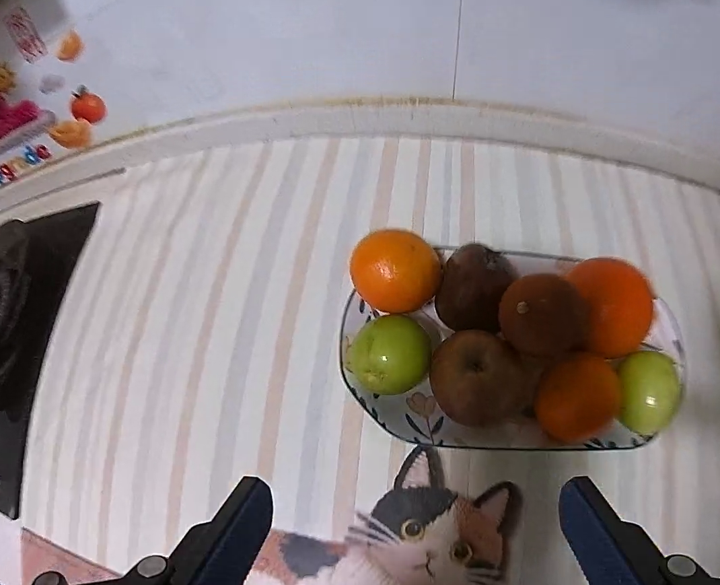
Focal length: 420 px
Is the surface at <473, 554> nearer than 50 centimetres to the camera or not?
yep
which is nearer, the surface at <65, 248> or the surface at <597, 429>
the surface at <597, 429>
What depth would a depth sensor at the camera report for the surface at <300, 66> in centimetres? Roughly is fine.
39 centimetres
